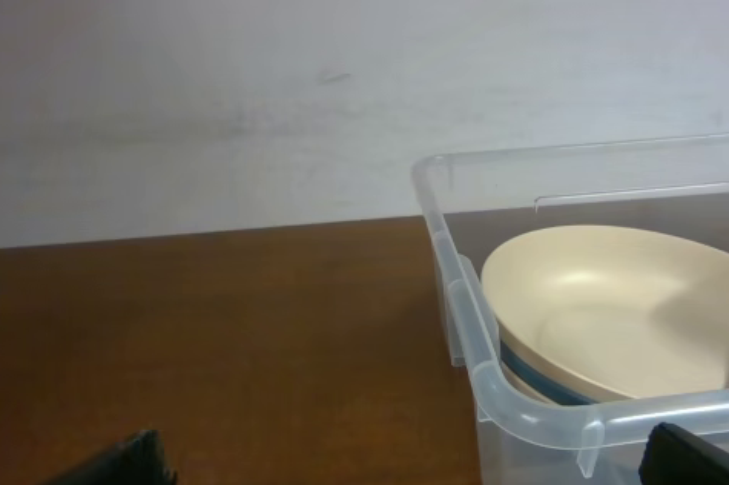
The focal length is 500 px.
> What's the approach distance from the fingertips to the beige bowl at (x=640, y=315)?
~248 millimetres
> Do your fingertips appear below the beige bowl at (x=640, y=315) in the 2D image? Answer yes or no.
Yes
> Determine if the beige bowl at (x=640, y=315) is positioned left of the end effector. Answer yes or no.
No
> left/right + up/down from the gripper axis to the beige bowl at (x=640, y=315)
170 millimetres right; 115 millimetres down
